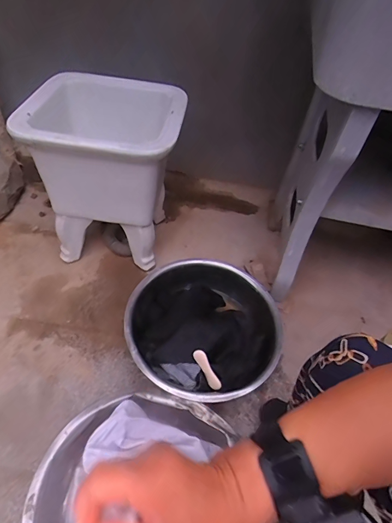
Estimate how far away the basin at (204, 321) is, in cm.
79.3
